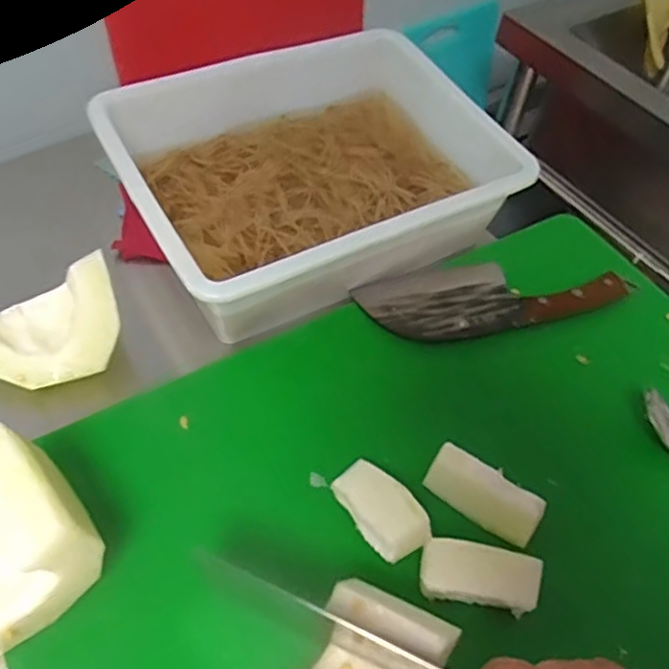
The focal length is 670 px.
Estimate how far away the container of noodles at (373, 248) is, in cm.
67.0
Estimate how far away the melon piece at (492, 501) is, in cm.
50.8
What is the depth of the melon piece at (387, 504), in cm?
48.3
